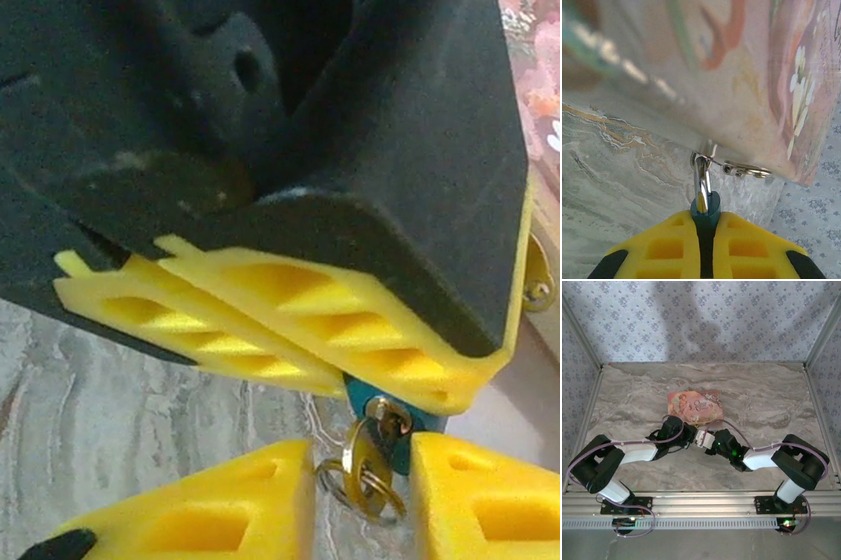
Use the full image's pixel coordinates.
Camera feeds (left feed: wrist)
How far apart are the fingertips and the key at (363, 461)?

1 mm

